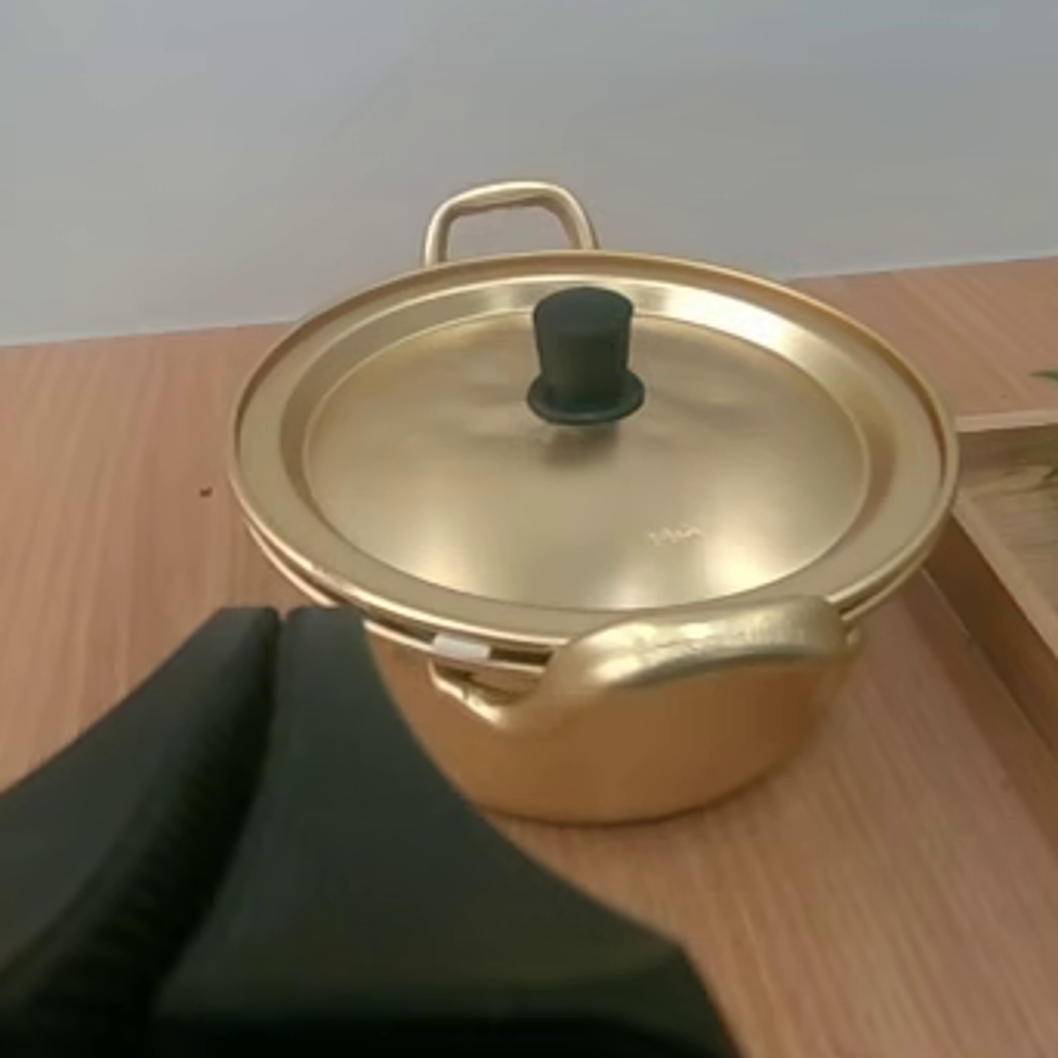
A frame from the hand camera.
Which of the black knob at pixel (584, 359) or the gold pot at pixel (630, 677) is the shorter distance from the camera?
gold pot

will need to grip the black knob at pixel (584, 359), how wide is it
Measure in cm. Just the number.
2.1

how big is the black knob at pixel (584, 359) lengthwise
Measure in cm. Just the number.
3.3

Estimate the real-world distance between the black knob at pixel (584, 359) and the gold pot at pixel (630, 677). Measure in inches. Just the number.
3.7

